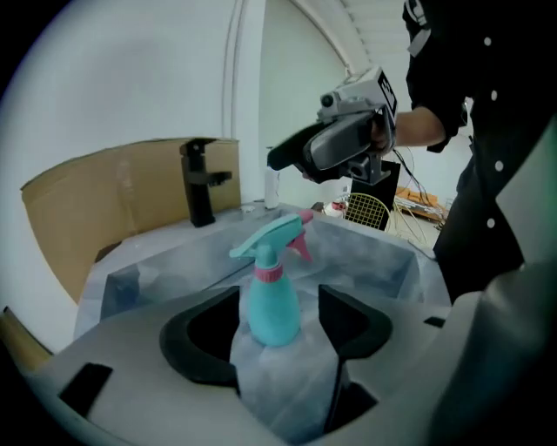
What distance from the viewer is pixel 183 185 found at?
0.292 m

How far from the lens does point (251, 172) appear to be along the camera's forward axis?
46.5 cm

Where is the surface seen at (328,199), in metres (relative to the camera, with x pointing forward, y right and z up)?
(1.608, 0.641, 0.282)

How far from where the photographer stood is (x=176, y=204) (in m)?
0.291

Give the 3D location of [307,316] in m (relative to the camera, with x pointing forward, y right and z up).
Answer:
(0.224, 0.058, -0.188)

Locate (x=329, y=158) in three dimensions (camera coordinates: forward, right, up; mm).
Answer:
(105, 45, 56)

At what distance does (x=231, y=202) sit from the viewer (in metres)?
0.423

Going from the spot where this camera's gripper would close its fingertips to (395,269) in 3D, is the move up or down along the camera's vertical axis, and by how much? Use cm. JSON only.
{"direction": "down", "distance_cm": 5.2}

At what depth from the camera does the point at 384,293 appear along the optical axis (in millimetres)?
241

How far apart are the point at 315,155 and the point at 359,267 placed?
11.86 inches

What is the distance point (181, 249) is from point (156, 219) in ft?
0.484

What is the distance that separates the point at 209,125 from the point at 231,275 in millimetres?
430

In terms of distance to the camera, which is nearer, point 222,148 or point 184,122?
point 184,122

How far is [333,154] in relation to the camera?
10.4 centimetres

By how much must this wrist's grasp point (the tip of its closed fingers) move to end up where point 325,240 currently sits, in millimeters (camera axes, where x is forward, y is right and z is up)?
(221, 114, 3)

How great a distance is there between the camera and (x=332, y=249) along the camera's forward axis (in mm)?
323

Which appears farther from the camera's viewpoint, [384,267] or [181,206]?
[181,206]

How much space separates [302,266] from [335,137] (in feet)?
1.089

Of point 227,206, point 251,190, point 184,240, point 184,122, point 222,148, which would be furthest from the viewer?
point 251,190

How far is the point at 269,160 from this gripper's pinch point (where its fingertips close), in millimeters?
139

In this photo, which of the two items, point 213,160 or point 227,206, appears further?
point 227,206

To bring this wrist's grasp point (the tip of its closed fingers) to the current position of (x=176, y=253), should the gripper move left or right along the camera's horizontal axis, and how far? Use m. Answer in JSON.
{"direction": "left", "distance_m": 0.200}

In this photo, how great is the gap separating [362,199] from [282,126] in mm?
962

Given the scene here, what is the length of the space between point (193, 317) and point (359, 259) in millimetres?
332

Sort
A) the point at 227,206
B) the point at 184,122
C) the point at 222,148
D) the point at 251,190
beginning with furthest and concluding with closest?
the point at 251,190 → the point at 227,206 → the point at 222,148 → the point at 184,122

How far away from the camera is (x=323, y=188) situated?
1.422 m

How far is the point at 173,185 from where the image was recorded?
275 millimetres
